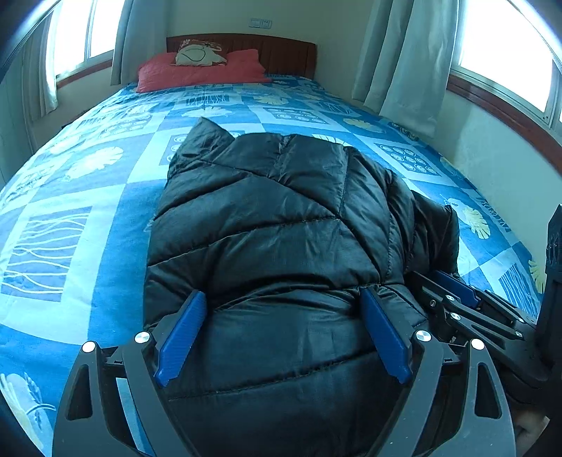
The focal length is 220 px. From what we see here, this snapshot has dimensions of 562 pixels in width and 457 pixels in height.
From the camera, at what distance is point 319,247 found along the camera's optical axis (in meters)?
0.119

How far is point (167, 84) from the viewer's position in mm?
829

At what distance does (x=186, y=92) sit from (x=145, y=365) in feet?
3.415

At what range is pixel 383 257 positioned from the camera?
0.130 meters

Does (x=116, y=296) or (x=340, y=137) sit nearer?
(x=116, y=296)

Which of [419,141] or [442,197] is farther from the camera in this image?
[419,141]

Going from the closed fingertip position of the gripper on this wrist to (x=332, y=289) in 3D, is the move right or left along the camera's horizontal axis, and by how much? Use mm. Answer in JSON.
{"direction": "right", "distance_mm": 26}

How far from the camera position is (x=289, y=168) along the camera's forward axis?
14.2cm

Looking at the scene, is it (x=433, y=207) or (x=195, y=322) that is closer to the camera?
(x=195, y=322)

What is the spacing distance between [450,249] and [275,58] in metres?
1.706

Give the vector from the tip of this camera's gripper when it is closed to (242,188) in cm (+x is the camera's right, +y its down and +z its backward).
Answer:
(-2.7, -6.6, -0.6)

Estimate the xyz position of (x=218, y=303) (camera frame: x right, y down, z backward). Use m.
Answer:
(-0.037, 0.037, -0.114)

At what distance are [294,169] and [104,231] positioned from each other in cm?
22.0

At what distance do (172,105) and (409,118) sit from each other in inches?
30.89

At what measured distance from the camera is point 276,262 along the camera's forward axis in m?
0.114

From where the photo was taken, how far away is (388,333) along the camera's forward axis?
0.078 metres

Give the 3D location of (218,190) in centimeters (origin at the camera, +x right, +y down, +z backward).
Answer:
(-4.5, -3.1, -13.9)

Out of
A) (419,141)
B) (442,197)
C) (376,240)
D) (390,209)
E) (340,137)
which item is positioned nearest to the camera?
(376,240)

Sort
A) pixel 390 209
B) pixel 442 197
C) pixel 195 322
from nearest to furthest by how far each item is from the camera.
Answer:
pixel 195 322 < pixel 390 209 < pixel 442 197

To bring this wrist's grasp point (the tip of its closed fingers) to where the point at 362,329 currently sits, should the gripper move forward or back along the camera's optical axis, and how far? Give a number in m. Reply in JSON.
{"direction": "back", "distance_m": 0.031}

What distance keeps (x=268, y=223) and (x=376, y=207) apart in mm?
77

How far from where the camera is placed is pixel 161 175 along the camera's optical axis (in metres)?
0.266

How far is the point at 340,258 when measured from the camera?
0.118 m

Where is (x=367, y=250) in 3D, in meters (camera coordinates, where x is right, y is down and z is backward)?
(0.051, 0.008, -0.126)

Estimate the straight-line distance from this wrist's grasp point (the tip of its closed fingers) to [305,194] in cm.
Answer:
6.3

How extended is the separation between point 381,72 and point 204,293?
918 millimetres

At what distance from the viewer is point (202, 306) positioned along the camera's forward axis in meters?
0.106
